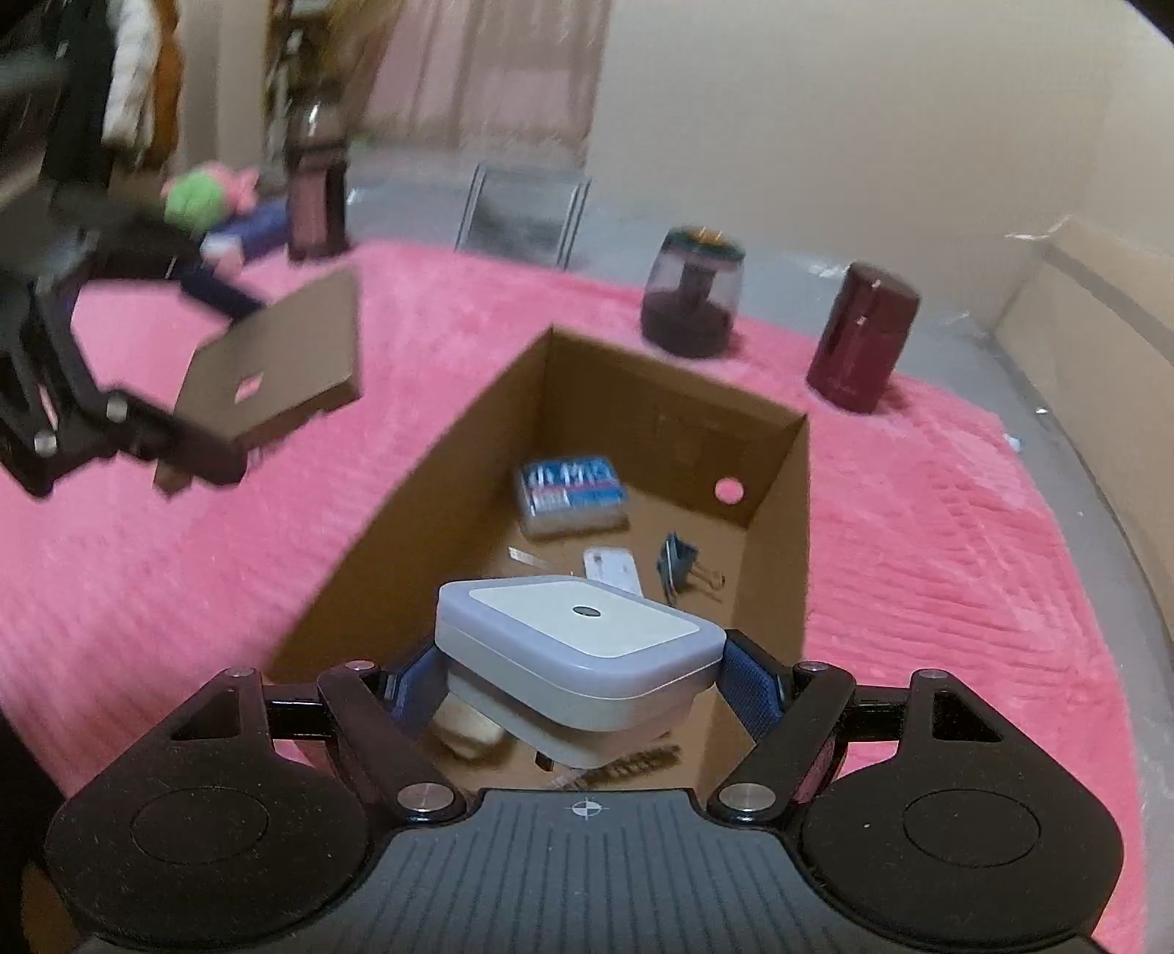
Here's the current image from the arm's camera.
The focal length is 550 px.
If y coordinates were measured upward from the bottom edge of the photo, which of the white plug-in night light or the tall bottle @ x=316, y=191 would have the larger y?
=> The tall bottle
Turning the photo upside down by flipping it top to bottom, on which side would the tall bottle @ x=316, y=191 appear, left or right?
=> Left
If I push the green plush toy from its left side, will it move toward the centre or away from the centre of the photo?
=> Toward the centre
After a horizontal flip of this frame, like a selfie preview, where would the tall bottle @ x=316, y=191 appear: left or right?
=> Right
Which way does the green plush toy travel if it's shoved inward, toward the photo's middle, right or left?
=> Right
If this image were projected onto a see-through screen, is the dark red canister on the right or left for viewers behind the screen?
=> Left
